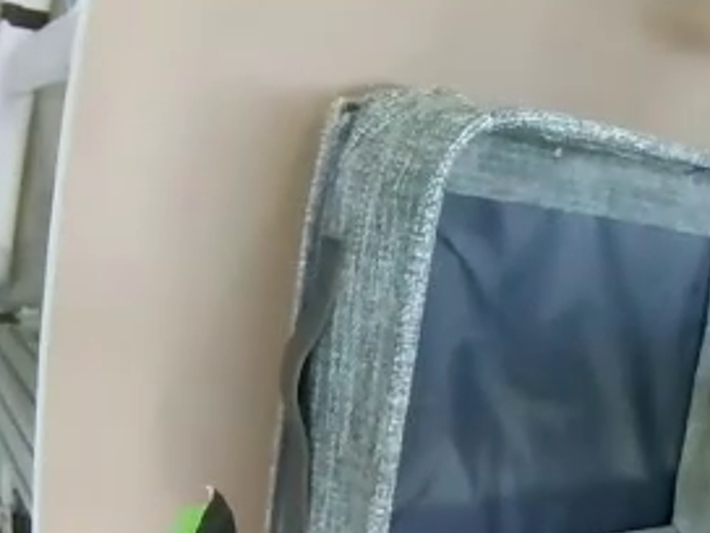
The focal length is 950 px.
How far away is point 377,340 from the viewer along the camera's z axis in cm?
29.8

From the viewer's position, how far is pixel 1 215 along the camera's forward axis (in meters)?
1.112

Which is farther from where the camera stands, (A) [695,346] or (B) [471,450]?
(A) [695,346]

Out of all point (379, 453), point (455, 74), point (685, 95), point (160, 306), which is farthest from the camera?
point (685, 95)

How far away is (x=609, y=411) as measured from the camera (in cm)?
45.3

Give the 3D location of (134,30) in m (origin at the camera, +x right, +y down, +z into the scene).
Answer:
(-0.079, -0.083, 0.321)

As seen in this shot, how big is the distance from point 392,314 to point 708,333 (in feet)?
0.847

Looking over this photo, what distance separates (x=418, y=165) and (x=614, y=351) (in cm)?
20.6

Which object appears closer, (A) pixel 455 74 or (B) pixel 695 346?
(A) pixel 455 74

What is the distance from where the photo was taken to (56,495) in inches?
13.01

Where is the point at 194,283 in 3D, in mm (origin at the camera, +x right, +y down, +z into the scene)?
(-59, 6, 346)

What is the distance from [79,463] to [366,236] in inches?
5.33

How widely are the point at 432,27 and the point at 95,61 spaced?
0.458ft

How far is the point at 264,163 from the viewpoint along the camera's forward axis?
0.353 metres

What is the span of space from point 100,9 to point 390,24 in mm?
117

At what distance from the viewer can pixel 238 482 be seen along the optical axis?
0.366 meters

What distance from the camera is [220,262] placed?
35.0 centimetres

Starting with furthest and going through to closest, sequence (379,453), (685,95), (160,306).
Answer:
(685,95) > (160,306) > (379,453)

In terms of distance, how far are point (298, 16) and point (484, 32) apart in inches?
3.40

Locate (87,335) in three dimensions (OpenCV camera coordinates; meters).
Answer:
(-0.096, 0.024, 0.329)

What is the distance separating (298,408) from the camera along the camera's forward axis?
0.344 meters

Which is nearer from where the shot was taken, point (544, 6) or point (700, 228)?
point (544, 6)

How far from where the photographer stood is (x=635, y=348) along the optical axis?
455 mm
